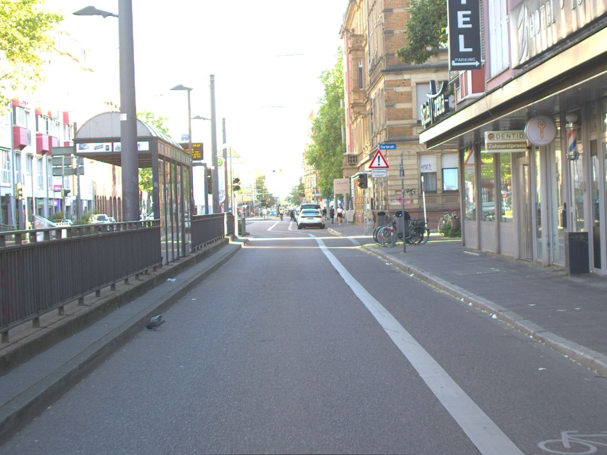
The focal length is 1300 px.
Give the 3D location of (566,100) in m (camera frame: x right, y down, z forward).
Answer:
(4.92, -2.37, 24.38)

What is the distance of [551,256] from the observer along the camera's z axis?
25957mm

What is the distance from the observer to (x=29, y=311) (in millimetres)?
12064

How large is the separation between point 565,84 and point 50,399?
41.8ft

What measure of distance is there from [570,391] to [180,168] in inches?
715

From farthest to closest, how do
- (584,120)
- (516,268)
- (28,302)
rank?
1. (516,268)
2. (584,120)
3. (28,302)

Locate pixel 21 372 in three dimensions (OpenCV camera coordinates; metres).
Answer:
(-2.37, 1.21, 10.90)

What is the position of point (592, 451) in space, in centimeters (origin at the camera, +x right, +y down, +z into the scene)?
(178, 137, 801)

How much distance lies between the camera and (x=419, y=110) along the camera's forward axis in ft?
224

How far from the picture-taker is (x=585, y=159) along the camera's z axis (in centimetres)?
2271

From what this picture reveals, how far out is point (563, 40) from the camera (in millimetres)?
19863

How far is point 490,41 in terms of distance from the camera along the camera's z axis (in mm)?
33383

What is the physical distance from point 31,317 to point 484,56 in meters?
19.0

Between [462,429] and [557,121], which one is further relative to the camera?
[557,121]

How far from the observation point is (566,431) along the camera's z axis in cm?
879

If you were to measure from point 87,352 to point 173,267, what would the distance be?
12.9 meters

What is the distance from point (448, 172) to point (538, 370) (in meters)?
56.5

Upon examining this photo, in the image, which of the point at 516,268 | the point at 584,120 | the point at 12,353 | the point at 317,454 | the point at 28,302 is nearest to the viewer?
the point at 317,454

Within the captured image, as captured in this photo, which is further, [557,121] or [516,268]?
[516,268]

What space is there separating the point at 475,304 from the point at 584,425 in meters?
10.9

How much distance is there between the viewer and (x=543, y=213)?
91.1 feet

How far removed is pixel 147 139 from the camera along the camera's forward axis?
82.6ft

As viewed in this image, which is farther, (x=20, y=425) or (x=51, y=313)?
(x=51, y=313)
